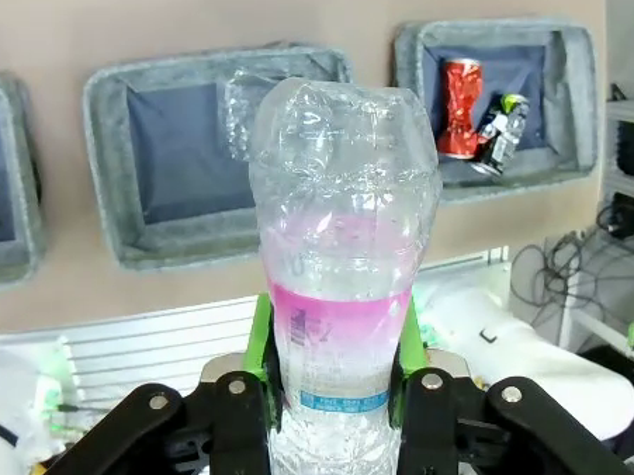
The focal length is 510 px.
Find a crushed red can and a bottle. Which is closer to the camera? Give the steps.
Crushed red can: at (463, 75), depth ≈ 61.4 cm
Bottle: at (345, 177), depth ≈ 10.1 cm
Compare the depths: 10.1 < 61.4
Closer to the camera: bottle
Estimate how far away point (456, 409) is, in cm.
10.1
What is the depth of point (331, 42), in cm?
60.4
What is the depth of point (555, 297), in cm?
205.3
